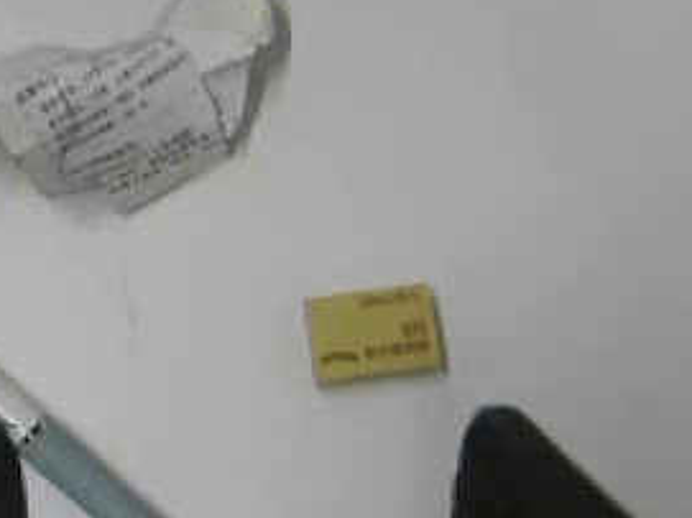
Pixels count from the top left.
- In the picture, is moving to the waste paper at <103, 105> from the centre a move away from or towards the left edge?
- Towards.
- Relative to the waste paper at <103, 105>, is the camera's pointing error a rightward one?
- Yes.
